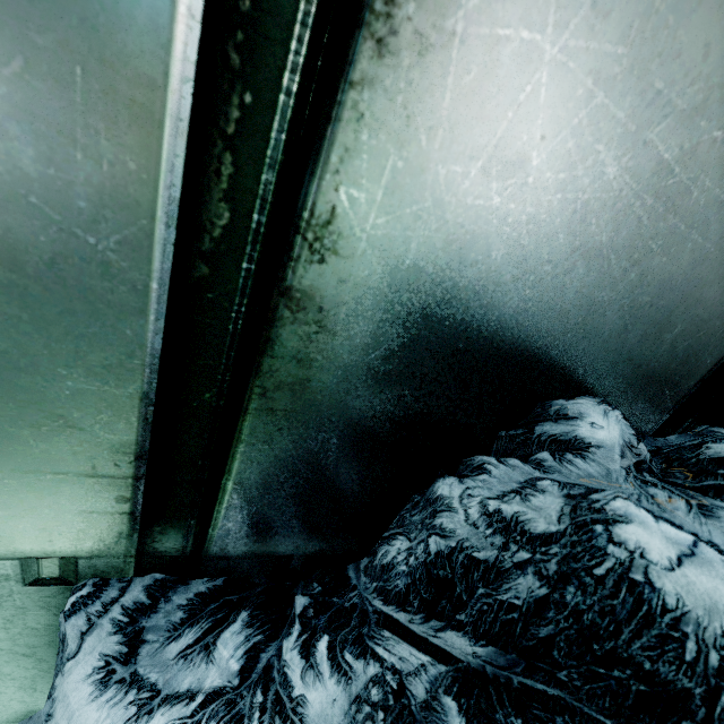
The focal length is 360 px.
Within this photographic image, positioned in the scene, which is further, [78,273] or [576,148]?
[576,148]

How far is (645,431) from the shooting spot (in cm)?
146

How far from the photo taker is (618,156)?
0.80 m

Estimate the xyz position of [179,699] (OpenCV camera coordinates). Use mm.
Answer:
(-511, 944, 1012)

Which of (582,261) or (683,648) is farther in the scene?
(582,261)

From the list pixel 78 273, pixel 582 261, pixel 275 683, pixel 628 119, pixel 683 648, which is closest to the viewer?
pixel 683 648

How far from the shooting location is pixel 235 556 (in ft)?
4.33

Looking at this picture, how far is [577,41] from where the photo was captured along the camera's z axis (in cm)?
67

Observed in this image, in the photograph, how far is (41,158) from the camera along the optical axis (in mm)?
597

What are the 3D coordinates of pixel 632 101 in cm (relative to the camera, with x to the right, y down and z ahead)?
(56, -54, 75)

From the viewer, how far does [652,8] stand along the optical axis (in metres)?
0.66

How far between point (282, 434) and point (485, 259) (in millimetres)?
719

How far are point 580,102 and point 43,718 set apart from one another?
2.31 metres

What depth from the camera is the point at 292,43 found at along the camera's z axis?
0.59 meters

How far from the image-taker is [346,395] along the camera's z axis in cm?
101

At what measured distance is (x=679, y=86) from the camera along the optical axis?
2.46 feet

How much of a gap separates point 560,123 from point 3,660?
2481mm

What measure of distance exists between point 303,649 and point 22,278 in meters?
1.17

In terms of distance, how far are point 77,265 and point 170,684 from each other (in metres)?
1.21

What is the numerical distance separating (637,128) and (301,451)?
1.14m

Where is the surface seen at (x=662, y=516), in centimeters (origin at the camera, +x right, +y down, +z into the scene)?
(56, 29, 68)

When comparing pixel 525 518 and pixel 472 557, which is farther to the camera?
pixel 472 557

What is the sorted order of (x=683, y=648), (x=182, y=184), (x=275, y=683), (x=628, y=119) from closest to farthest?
(x=683, y=648), (x=182, y=184), (x=628, y=119), (x=275, y=683)
